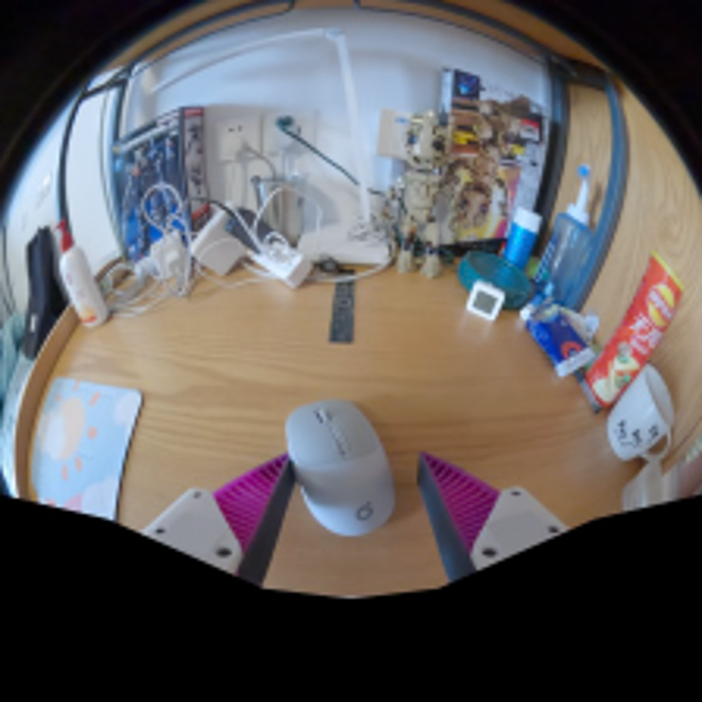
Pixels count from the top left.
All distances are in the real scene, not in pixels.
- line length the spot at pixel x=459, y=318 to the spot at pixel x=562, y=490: 10 inches.
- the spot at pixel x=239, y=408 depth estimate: 9 inches.
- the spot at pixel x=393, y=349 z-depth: 11 inches.
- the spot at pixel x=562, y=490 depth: 7 inches.
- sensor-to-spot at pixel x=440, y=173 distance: 12 inches.
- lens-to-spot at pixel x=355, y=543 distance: 6 inches.
